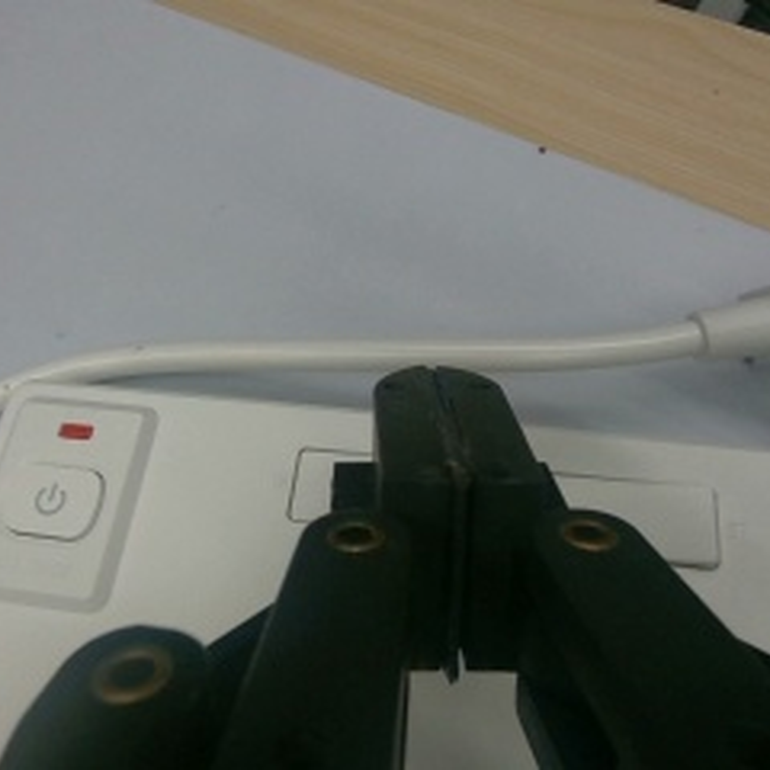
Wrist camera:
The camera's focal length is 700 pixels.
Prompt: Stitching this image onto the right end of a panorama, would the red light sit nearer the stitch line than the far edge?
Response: Yes

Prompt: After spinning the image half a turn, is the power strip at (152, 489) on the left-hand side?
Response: No

